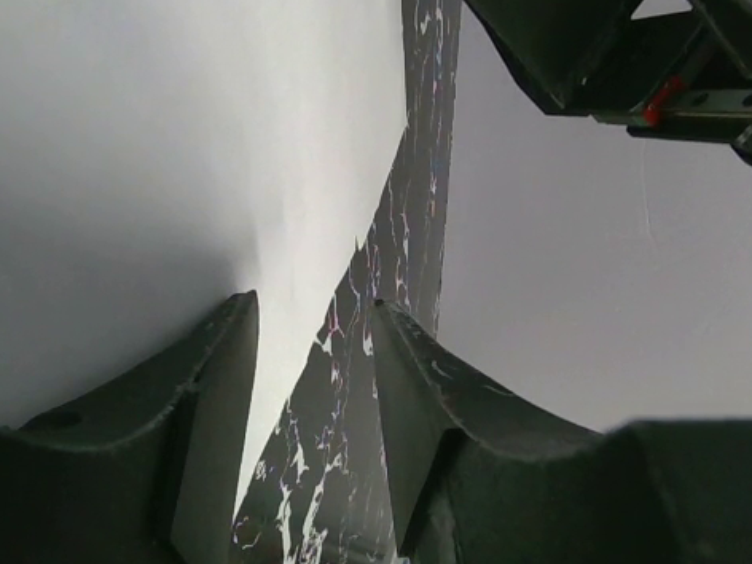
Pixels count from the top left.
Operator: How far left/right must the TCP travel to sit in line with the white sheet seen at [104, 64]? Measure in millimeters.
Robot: The left/right gap between the gripper fingers and the white sheet seen at [104, 64] measures 30 mm to the left.
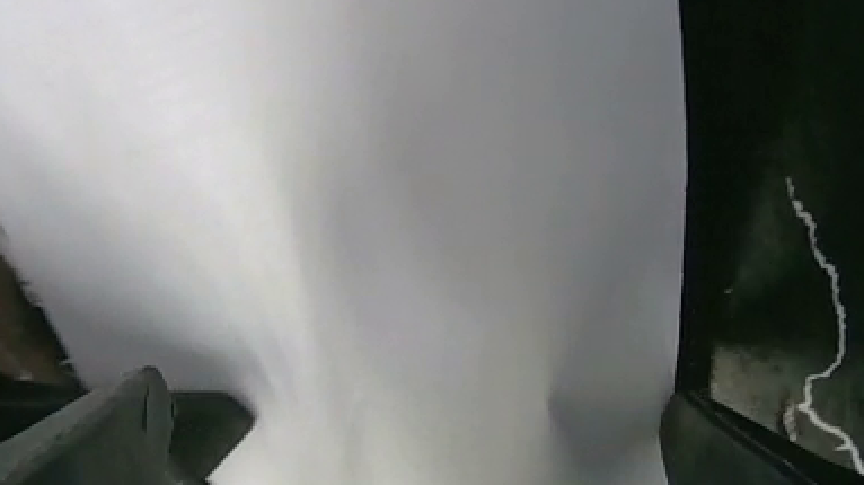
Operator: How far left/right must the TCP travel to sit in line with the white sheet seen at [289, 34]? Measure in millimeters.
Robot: The left/right gap between the gripper fingers and the white sheet seen at [289, 34] measures 23 mm to the left.
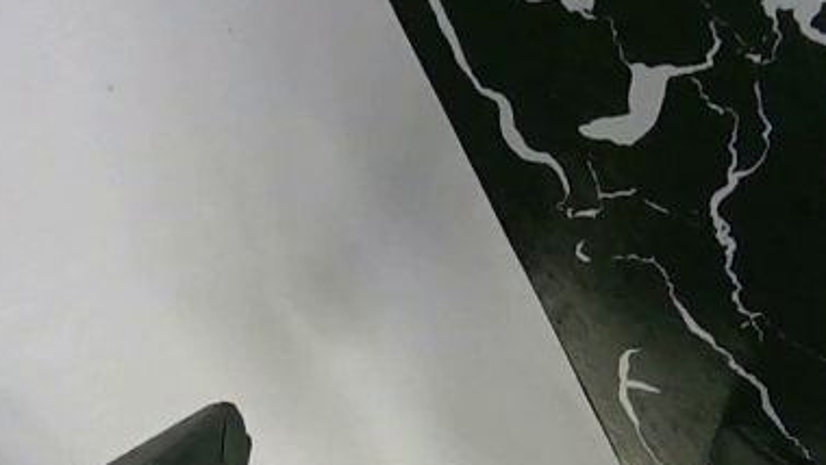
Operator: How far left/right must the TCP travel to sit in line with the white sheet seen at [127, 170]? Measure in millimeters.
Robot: The left/right gap between the gripper fingers and the white sheet seen at [127, 170] measures 67 mm to the left.
